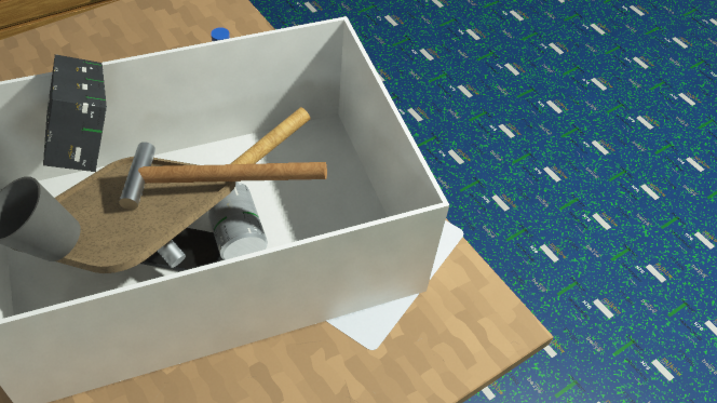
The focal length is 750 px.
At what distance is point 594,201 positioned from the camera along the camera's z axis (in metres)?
2.18

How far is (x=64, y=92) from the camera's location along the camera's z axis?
96.2 centimetres

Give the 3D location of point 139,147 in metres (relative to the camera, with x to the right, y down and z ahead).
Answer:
(-0.327, -0.081, 1.114)

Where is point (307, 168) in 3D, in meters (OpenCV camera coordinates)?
(-0.073, -0.047, 1.056)

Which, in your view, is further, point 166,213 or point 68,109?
point 166,213

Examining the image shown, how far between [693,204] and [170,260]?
1670 millimetres

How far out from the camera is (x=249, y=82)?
1233mm

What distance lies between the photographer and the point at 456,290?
3.815 feet

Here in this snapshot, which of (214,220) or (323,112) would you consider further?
(323,112)

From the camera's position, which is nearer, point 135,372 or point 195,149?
point 135,372

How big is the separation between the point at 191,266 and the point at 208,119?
26.7 centimetres

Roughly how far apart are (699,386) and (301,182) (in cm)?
119.6

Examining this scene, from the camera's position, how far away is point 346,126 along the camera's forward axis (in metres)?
1.34

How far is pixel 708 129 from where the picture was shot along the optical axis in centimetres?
239.0

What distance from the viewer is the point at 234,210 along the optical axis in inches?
44.54

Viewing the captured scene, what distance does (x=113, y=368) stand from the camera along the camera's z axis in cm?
100.4

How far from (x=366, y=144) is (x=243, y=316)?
0.38 meters
